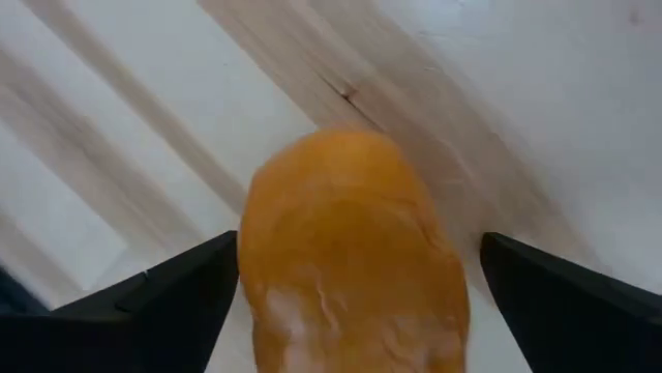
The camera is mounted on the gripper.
Looking at this frame, how far are the fingertips from the orange toy fruit near [352, 258] in mm? No need to be exact.

34

